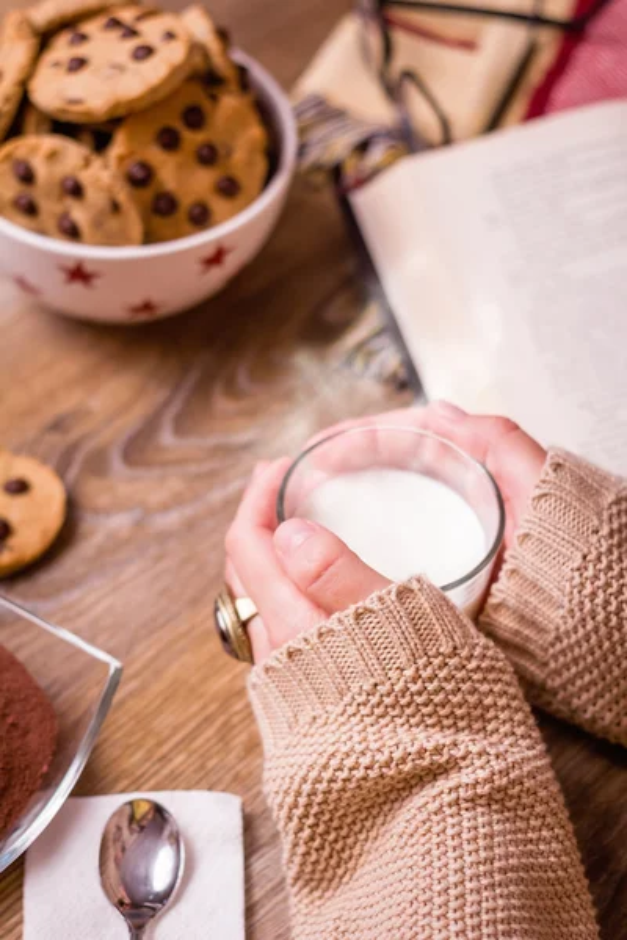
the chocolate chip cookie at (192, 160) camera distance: 61.0 cm.
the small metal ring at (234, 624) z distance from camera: 52.1 cm.
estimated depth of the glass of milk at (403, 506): 52.9 cm.
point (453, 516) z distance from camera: 52.6 cm.
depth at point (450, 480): 53.5 cm.
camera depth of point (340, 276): 70.6 cm.
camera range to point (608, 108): 70.6 cm.
